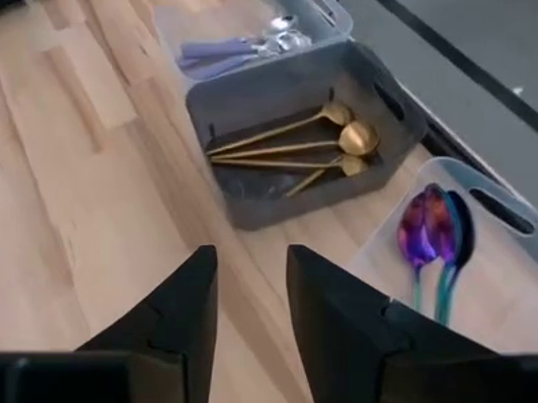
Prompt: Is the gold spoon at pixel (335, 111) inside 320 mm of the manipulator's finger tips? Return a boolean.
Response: false

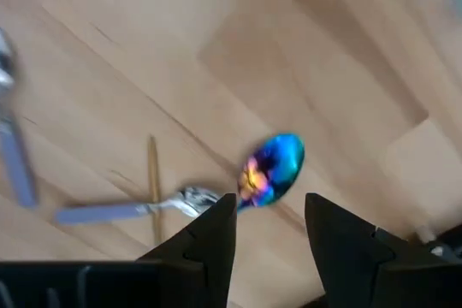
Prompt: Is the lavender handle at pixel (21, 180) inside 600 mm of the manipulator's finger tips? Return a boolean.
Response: true

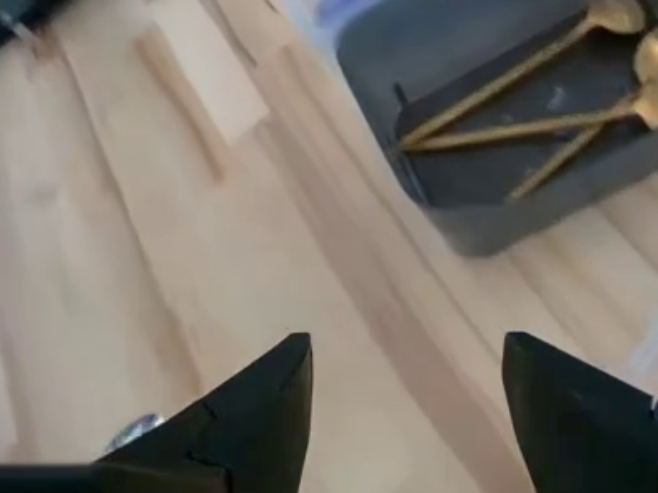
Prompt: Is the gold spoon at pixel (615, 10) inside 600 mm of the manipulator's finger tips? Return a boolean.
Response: true

